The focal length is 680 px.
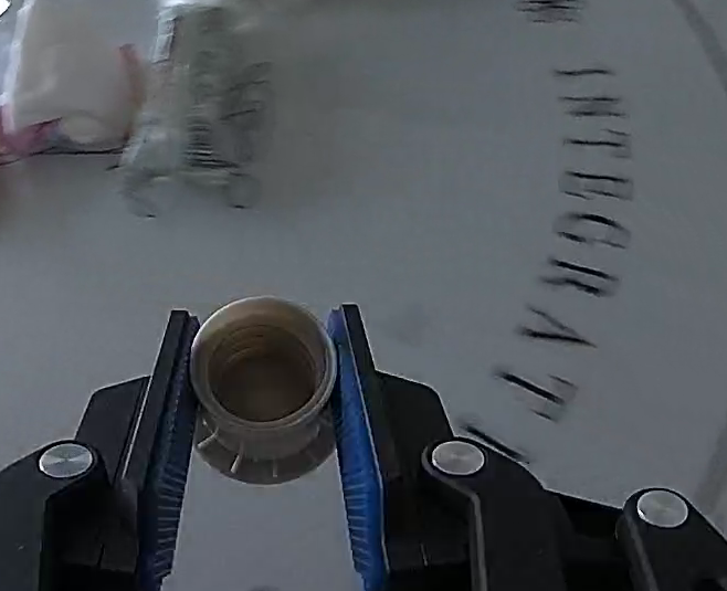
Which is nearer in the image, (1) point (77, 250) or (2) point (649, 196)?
(2) point (649, 196)

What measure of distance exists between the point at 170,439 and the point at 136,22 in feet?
1.161

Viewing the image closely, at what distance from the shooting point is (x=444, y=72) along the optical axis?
300 millimetres

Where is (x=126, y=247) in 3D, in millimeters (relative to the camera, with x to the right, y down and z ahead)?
(-99, -18, 273)

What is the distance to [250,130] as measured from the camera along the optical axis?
0.981 ft

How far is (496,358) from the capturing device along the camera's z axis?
0.223 metres

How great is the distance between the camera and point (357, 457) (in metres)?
0.089

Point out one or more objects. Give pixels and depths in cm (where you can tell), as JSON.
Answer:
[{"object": "crushed transparent bottle", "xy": [197, 105]}, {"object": "small beige cap", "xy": [264, 376], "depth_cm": 11.3}]

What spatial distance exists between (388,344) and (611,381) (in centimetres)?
7.7

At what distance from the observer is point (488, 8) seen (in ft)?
1.047

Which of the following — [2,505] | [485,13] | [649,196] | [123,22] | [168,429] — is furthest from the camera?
[123,22]

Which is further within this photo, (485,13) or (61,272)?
(485,13)

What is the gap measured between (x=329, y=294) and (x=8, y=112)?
0.178m

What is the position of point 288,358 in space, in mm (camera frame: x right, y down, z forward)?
(-12, 11, 114)

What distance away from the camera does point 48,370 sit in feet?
0.804

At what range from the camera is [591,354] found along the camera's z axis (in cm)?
21.7

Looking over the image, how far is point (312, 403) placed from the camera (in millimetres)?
104

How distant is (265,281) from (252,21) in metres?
0.174
